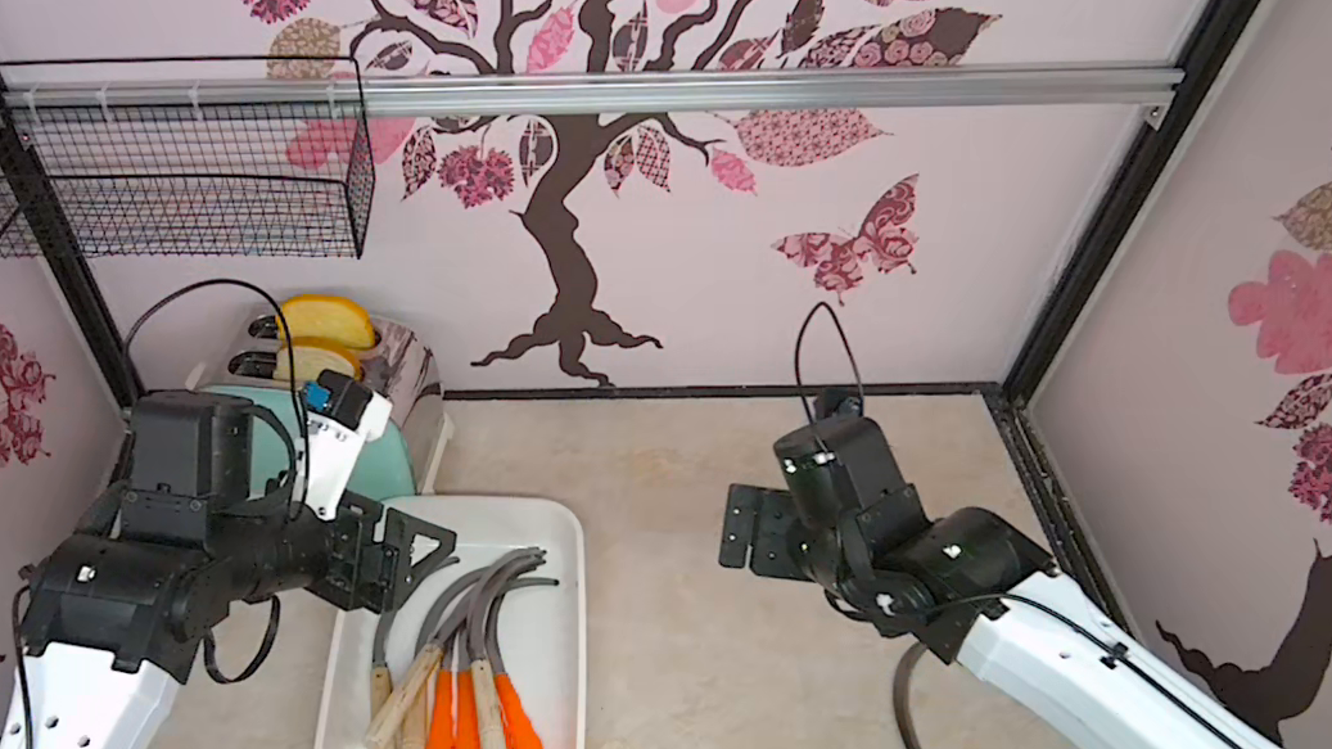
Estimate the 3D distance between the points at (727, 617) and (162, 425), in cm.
68.9
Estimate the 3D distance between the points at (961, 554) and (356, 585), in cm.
36.6
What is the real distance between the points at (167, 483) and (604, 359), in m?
0.799
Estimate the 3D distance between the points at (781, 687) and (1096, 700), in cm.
51.0
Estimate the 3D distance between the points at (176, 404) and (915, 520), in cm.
45.0
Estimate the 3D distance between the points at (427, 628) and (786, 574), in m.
0.435
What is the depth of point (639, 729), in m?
0.947
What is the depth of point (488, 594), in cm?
101.4
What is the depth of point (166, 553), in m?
0.479
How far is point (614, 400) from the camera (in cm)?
124.0
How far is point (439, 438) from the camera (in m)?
1.147
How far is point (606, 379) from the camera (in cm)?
127.1
